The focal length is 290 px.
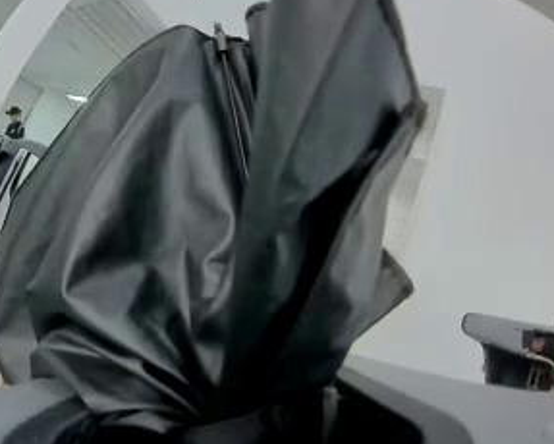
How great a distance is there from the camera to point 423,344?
0.789 meters

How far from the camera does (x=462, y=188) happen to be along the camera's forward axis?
0.880 metres

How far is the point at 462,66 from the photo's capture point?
1.065 m

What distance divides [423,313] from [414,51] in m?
1.241

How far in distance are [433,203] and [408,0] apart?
1343 mm

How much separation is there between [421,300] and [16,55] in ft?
7.435

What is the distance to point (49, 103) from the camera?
16.123ft

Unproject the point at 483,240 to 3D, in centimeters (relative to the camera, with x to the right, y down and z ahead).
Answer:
(63.5, 5.8, 81.7)

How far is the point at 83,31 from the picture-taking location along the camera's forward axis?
2.451 meters

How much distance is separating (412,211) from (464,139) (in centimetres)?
33.6

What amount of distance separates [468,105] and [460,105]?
3.1 centimetres

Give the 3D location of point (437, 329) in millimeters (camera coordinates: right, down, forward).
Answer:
(472, 311, 790)

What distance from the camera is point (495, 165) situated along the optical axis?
876 millimetres

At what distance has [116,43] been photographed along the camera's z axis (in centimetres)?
254.2

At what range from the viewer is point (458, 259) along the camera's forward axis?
0.819 metres

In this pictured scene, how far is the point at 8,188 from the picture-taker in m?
1.034

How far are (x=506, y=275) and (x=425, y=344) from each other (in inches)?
12.65

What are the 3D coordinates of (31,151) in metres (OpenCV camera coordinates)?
(-1.153, -0.336, 1.074)
